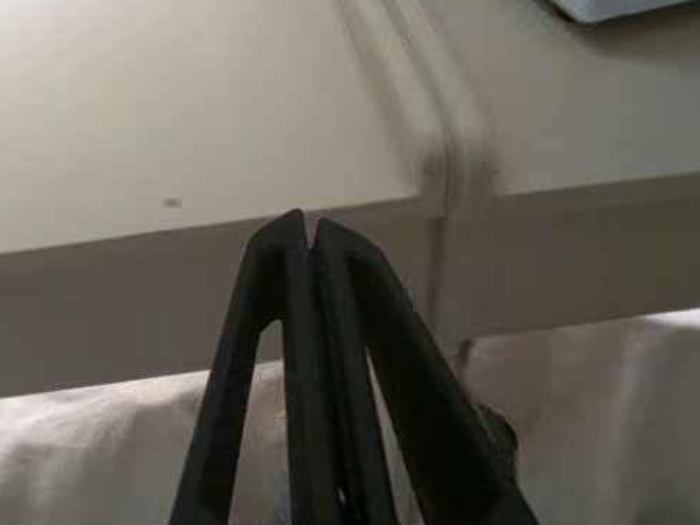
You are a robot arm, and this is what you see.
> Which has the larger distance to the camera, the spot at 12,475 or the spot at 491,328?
The spot at 12,475
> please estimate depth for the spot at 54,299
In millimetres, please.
409 mm
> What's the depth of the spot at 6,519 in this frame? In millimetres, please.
681 mm
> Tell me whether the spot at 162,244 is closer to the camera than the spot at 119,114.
Yes
